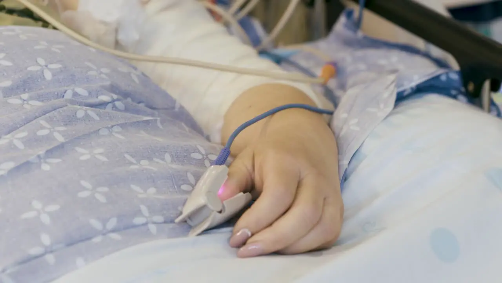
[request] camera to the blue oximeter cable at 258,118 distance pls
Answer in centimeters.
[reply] around 55.7 centimeters
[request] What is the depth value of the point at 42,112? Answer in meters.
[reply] around 0.520 meters
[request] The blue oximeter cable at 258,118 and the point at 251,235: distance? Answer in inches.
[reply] around 4.5 inches
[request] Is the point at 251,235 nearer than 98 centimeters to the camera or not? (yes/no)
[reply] yes
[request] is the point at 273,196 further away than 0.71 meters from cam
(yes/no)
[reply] no
